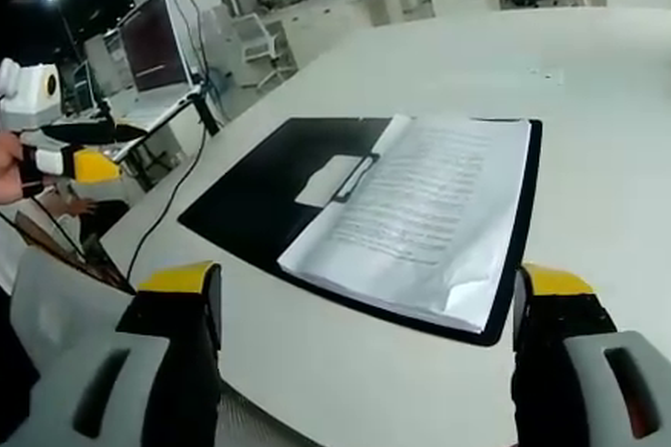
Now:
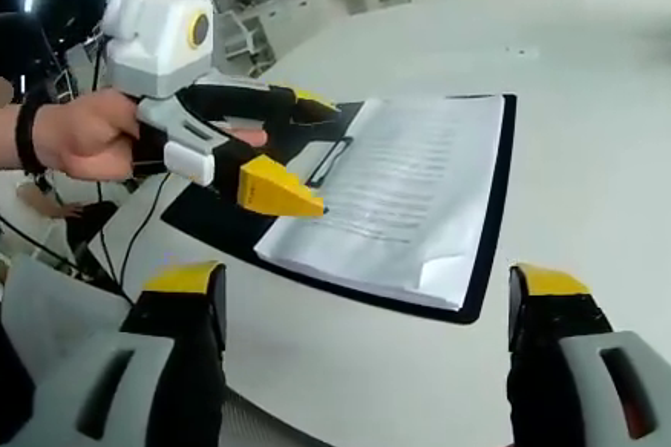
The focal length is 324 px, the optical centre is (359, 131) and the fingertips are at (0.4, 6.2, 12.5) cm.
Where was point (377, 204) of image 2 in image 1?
[404, 224]
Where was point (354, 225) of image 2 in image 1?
[380, 244]
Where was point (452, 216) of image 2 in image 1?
[478, 240]
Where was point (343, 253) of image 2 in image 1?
[369, 271]
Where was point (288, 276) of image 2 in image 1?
[312, 290]
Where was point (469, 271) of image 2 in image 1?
[493, 295]
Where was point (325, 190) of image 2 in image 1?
[351, 206]
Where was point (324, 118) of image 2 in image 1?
[349, 132]
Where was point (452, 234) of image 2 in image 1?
[478, 259]
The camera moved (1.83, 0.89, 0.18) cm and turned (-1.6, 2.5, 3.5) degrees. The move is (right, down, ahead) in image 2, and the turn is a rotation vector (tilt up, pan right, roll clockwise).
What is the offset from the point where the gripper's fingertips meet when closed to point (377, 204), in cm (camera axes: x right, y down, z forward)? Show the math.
Same point in image 1: (404, 224)
Lens distortion: small
Without the rotation = (404, 224) rotated by (1.6, -2.5, -3.5) degrees = (395, 211)
Parallax in x = 395 - 377 = 18 px
Pixels from centre = 395 - 359 = 36 px
Depth = (focal length * move right - pixels from centre * move ahead) / parallax = (324 * 1.83 - 36 * 0.18) / 18 = (592.92 - 6.48) / 18 = 586.44 / 18 = 32.6 cm
Right of the camera ~ 1.8 cm
Down from the camera ~ 7.5 cm
Offset = (right, down, depth) - fingertips = (1.8, 7.5, 32.6) - (0.4, 6.2, 12.5) = (1.4, 1.3, 20.1) cm
Between the fingers? no
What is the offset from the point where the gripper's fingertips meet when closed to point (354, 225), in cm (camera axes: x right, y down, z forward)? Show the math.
Same point in image 1: (380, 244)
Lens distortion: too large to triangulate
Depth by eye ~ 30.2 cm
Right of the camera ~ -0.5 cm
Down from the camera ~ 9.1 cm
Offset = (right, down, depth) - fingertips = (-0.5, 9.1, 30.2) - (0.4, 6.2, 12.5) = (-0.9, 2.9, 17.7) cm
Between the fingers? no
